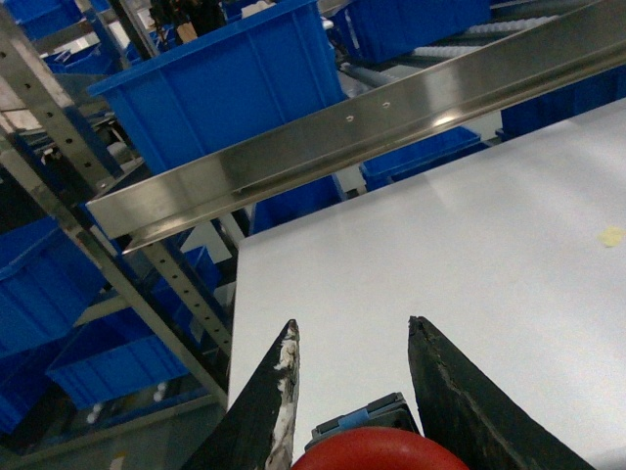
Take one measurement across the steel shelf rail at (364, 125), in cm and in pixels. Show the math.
True size: about 9.1 cm
Edge pixels: (354, 98), (376, 154)
Size in pixels = sqrt((376 - 354)^2 + (154 - 98)^2) = 60 px
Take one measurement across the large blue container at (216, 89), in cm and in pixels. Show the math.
True size: about 31.4 cm
Edge pixels: (124, 127), (328, 44)
Size in pixels = sqrt((328 - 124)^2 + (127 - 44)^2) = 220 px
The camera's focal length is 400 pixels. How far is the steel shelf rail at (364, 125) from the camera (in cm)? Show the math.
Depth = focal length * true size / size in pixels = 400 * 9.1 / 60 = 60.7 cm
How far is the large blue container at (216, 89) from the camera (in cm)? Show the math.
Depth = focal length * true size / size in pixels = 400 * 31.4 / 220 = 57.1 cm
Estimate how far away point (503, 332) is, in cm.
39.9
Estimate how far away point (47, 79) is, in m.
0.62
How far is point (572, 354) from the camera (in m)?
0.36
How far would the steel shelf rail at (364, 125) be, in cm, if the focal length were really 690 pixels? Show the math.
Depth = focal length * true size / size in pixels = 690 * 9.1 / 60 = 104.7 cm
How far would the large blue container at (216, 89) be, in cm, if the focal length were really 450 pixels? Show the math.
Depth = focal length * true size / size in pixels = 450 * 31.4 / 220 = 64.2 cm
